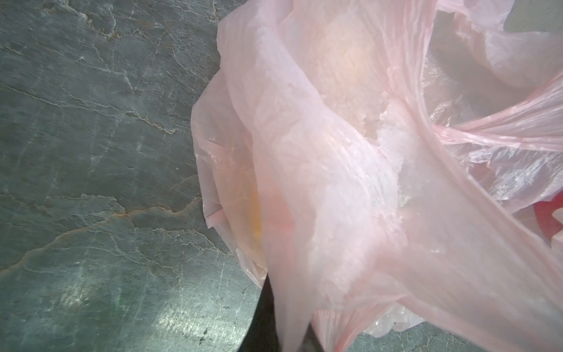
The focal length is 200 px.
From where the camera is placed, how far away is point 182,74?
0.571 feet

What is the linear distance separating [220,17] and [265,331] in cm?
24.0

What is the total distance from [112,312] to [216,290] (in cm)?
6.7

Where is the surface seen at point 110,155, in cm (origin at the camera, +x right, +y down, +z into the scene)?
(-12.4, -0.8, 14.3)

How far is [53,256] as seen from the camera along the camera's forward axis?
0.403 ft

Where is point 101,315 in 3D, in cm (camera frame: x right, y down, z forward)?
(-11.8, 9.0, 12.9)

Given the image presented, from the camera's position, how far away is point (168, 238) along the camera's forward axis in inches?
5.97

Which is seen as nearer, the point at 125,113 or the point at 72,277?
the point at 72,277

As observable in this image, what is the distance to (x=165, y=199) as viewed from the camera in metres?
0.154

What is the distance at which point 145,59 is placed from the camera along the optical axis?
162mm

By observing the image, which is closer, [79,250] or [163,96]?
[79,250]

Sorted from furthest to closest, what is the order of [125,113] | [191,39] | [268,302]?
[191,39] > [125,113] > [268,302]

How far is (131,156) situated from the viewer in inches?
5.85

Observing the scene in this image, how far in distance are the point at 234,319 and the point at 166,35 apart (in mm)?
235

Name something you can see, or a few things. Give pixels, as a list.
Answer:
- pink plastic bag (335,152)

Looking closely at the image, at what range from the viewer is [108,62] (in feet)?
0.493

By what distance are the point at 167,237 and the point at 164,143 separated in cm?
6.9

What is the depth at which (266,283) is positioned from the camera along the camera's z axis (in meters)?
0.087
